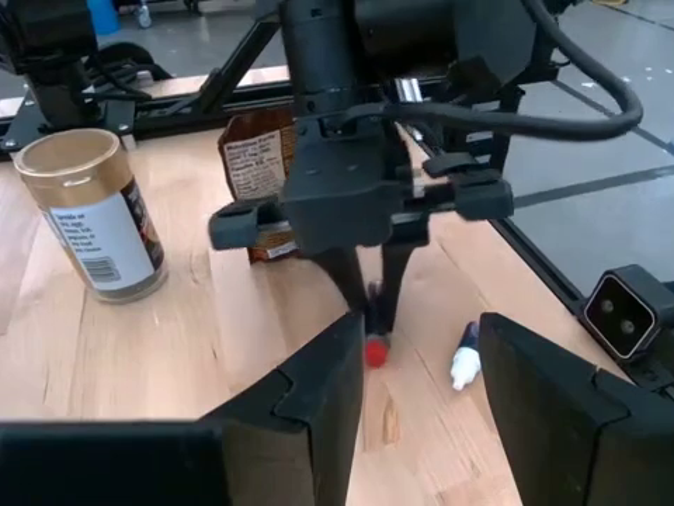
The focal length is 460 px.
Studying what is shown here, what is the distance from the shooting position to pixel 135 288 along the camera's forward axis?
34.5cm

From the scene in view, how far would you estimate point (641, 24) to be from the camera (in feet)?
12.10

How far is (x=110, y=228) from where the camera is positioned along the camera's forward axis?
0.31 m

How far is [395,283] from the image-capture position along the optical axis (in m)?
0.28

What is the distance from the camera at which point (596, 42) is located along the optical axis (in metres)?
3.37

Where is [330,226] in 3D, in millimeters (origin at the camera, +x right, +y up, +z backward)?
(-2, 12, -205)

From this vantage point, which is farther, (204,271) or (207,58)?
(207,58)

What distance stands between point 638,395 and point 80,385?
0.32 m

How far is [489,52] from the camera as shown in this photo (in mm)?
188

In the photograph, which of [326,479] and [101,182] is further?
[101,182]

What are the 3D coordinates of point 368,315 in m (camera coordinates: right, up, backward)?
(0.022, -0.041, -0.300)

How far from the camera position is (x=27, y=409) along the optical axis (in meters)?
0.29

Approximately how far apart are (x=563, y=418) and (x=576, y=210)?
6.486ft

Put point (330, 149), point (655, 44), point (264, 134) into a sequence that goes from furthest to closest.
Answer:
point (655, 44) > point (264, 134) > point (330, 149)

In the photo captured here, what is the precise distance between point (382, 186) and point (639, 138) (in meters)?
2.62

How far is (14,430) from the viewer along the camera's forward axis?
3.8cm

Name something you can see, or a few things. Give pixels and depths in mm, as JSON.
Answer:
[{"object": "red cap", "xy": [378, 350], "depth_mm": 294}]

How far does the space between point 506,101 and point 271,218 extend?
499 millimetres
